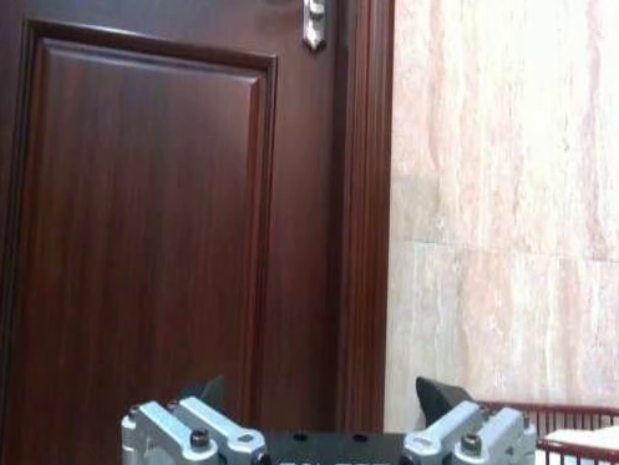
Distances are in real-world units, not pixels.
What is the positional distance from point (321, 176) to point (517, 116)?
372 mm

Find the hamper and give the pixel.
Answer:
[612,428]

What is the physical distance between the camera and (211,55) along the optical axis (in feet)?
2.538

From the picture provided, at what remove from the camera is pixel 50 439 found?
0.674 meters

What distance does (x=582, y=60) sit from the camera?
80.3 cm

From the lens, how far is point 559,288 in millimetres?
747

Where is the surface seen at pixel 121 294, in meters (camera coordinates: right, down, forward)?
(-0.337, 0.084, 0.712)

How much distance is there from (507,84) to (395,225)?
0.997ft

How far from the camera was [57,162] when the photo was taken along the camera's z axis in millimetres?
708

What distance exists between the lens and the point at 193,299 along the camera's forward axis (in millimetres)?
734

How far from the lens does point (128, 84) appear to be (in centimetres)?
74.3

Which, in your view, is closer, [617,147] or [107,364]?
[107,364]

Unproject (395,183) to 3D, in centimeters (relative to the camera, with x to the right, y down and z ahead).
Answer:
(14.8, -6.2, 70.7)

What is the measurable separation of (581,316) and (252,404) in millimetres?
620

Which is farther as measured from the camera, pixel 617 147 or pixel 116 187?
pixel 617 147

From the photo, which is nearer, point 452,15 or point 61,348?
point 61,348

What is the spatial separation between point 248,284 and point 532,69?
2.024ft

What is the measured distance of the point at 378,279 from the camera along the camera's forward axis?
667 millimetres
